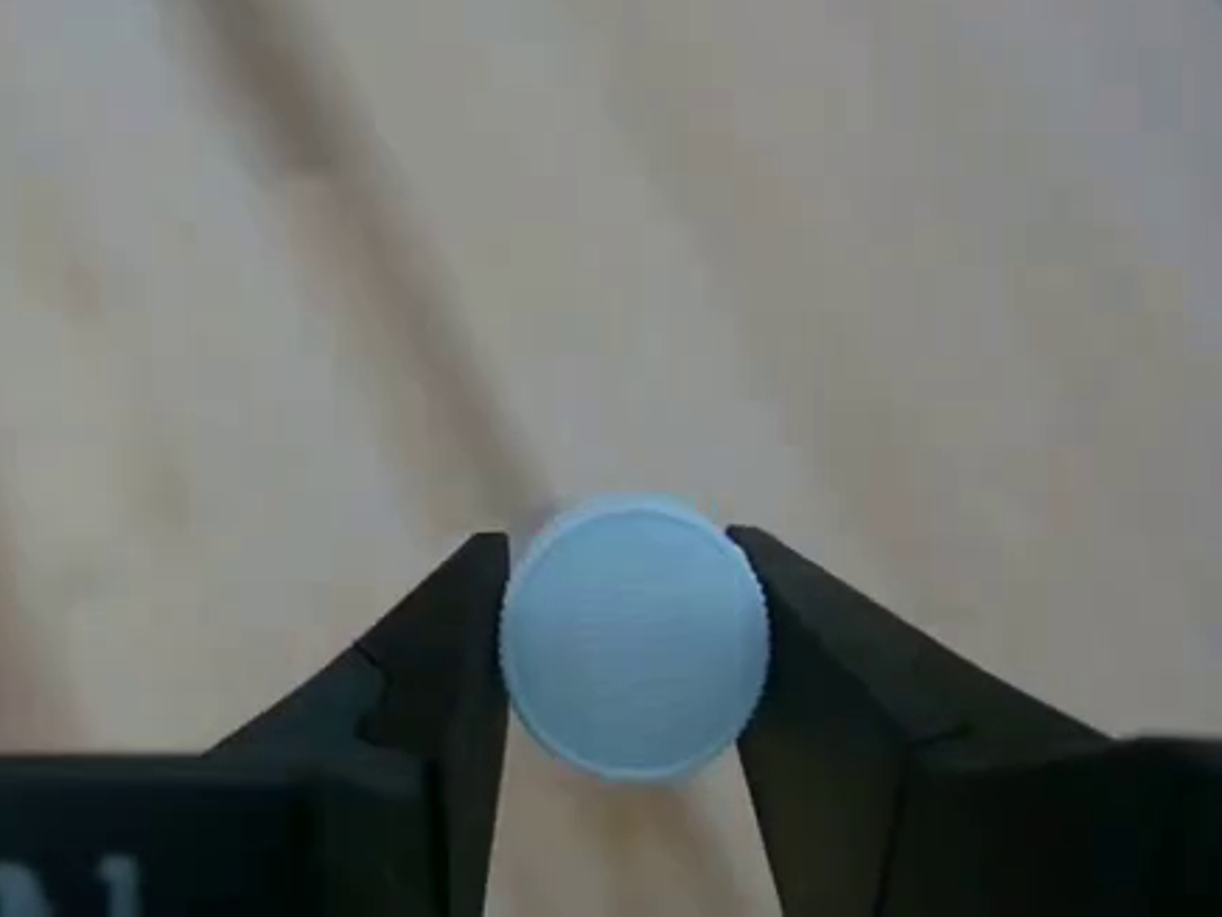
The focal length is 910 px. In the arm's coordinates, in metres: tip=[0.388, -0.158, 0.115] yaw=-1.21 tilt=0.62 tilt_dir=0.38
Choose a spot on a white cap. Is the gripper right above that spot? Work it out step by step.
White cap: at (632, 632)
Where the gripper would land: (608, 570)
Error right in the picture ≈ -0.001 m
Error up in the picture ≈ -0.007 m
Picture right, in the arm's axes = (cos(yaw), sin(yaw)) = (cos(-1.21), sin(-1.21)) = (0.353, -0.936)
Picture up, in the arm's axes = (-sin(yaw), cos(yaw)) = (0.936, 0.353)
Move = error right × picture right + error up × picture up = -0.001 × (0.353, -0.936) + (-0.007) × (0.936, 0.353) = (-0.007, -0.002) m
Goal = tip + move = (0.388, -0.158) + (-0.007, -0.002) = (0.381, -0.160) m
Length of the move = √((-0.007)² + (-0.002)²) = 0.007 m
Lined up (within 0.02 m)? 0.007 < 0.02, so yes
